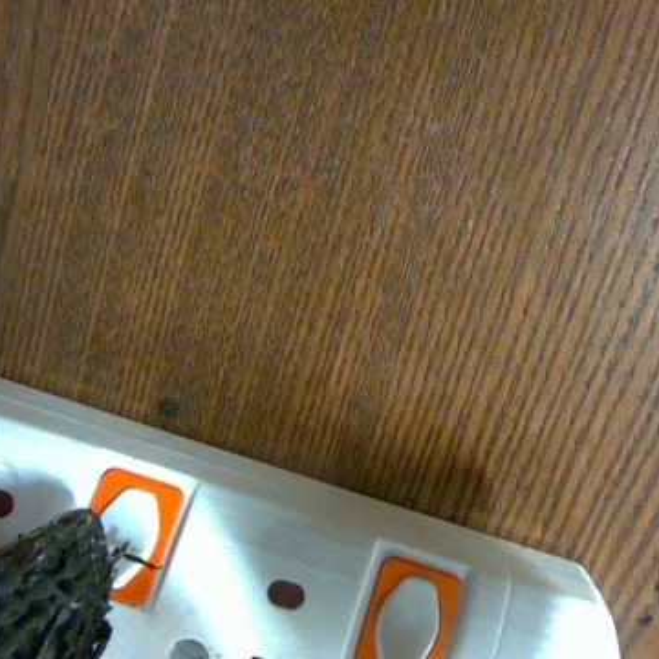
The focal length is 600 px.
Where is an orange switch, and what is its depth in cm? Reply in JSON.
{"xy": [409, 621], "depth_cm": 10.9}
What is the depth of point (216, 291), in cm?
12.6
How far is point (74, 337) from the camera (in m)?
0.13
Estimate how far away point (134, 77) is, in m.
0.12
